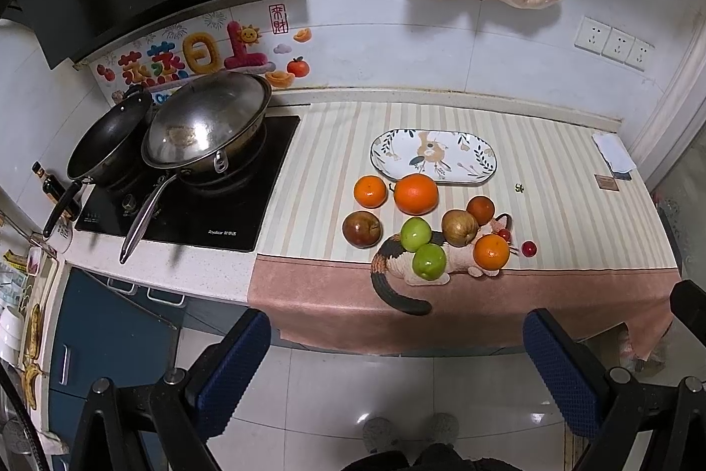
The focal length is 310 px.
Prompt: Does the brown apple span more than 3.7 cm in width?
Response: Yes.

Prompt: I'm trying to figure out the layout here. Is the brown apple on the left or the right of the cherry tomato at (x=529, y=249) in the photo?
Response: Left.

Prompt: The brownish pear narrower than 20 cm?
Response: Yes.

